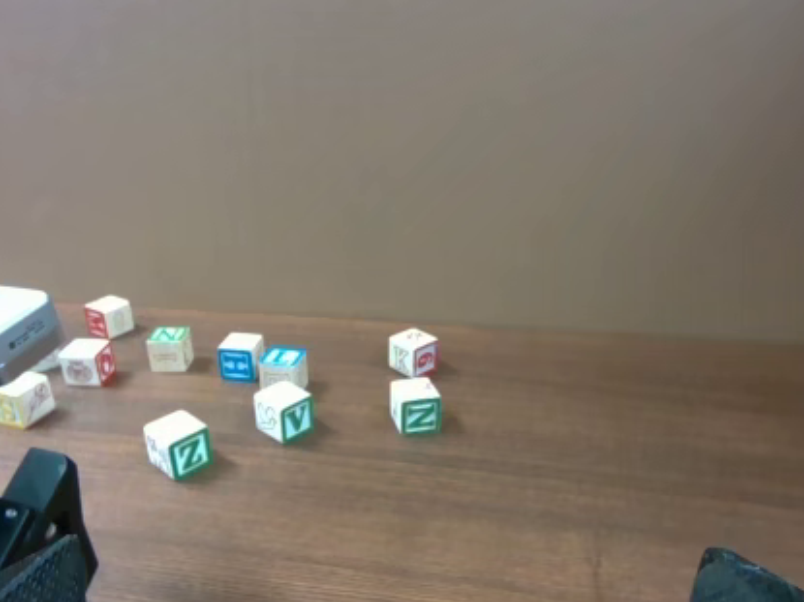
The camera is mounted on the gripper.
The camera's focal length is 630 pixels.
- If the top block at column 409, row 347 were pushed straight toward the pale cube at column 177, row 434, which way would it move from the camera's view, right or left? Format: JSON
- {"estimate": "left"}
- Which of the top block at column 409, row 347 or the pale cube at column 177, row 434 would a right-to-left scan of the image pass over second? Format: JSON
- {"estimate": "the pale cube"}
